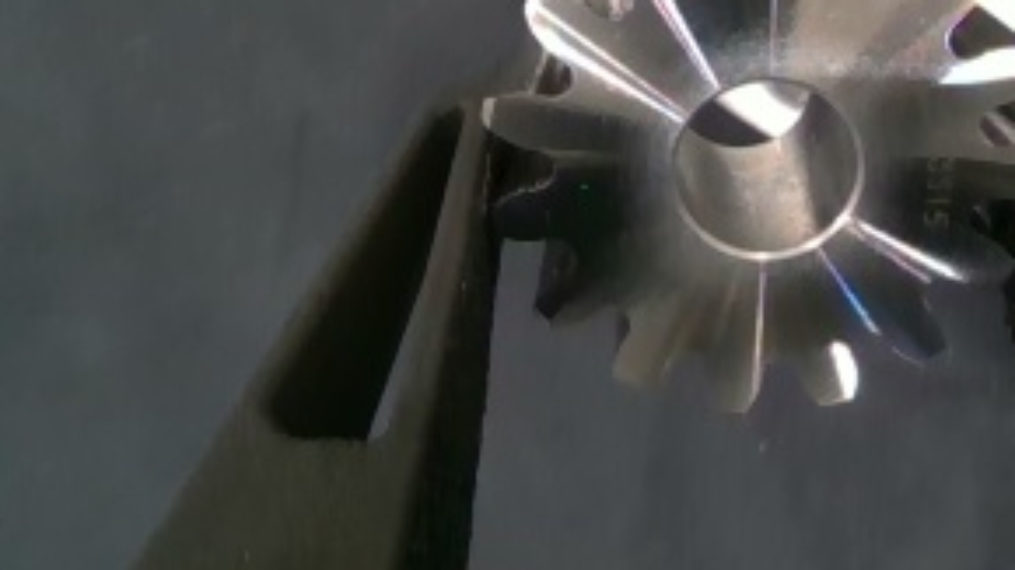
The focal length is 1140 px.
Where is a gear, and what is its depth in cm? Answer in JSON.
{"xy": [712, 64], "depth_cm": 10.1}
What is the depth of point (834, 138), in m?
0.104
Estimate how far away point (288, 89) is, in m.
0.180
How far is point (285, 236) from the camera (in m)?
0.186
